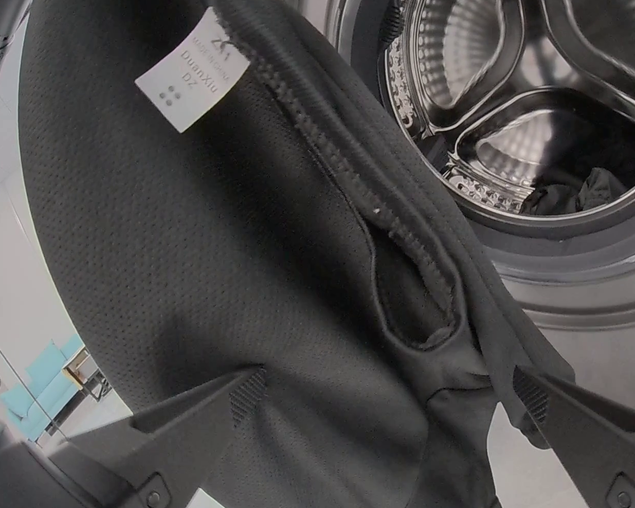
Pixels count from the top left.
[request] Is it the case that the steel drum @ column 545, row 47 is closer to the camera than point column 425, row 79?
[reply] Yes
